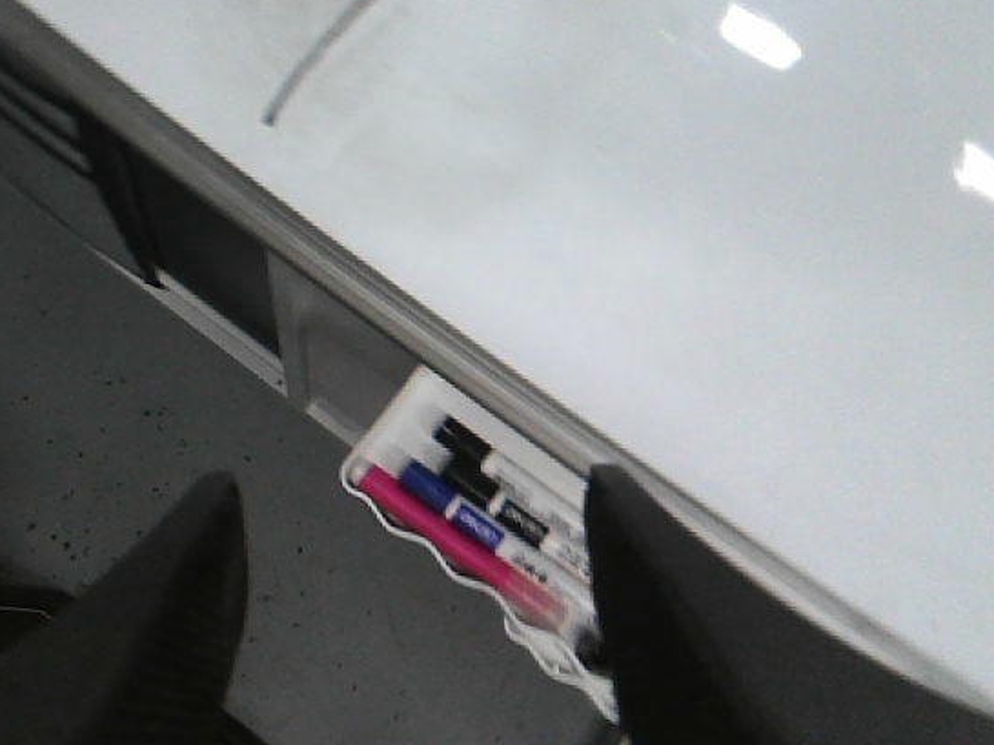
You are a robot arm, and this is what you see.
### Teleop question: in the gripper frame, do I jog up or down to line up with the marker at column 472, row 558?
You'd move down.

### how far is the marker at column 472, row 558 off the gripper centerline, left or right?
I'd say 3 cm right.

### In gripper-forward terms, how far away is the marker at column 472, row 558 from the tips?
28 cm in the pointing direction.

